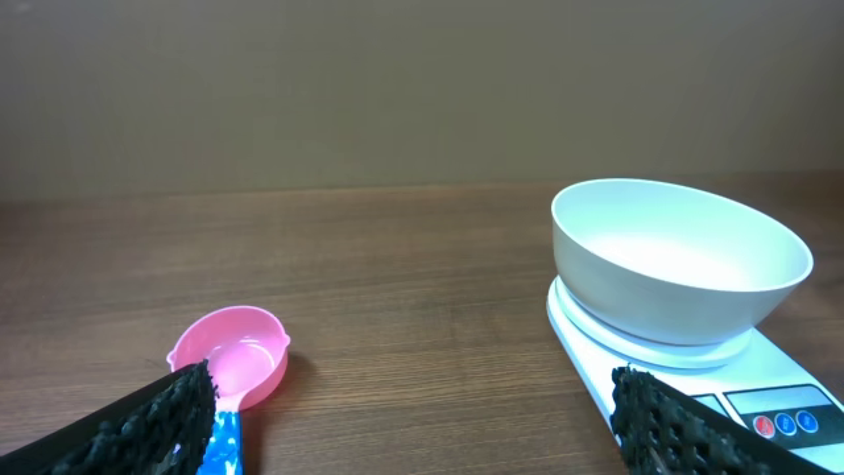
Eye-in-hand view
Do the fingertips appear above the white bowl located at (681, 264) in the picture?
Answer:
no
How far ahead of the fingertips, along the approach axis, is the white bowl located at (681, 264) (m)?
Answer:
0.250
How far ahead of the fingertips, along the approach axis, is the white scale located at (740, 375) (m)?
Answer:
0.149
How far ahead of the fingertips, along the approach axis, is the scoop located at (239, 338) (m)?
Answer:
0.186
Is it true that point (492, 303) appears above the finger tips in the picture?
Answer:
yes
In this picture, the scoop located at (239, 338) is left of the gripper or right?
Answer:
left
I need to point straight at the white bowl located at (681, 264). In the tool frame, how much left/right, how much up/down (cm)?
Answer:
right 22.3; down 11.0
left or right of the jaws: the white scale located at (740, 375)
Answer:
right
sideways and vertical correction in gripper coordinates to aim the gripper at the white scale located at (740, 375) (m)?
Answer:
right 0.218; down 0.139
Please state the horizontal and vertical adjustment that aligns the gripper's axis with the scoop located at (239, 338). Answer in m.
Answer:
left 0.139; down 0.138
